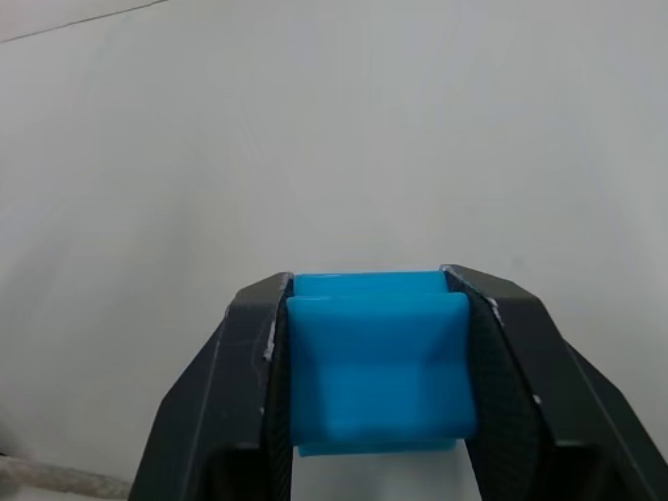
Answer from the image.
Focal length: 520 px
(1) Given 100 millimetres, is the blue cube nearer the camera than that? Yes or no?
Solution: Yes
(2) In this picture, how far from the camera is the surface at 292,413, in mm?
Solution: 79 millimetres
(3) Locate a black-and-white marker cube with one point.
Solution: Not found
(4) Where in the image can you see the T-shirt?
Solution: Not found
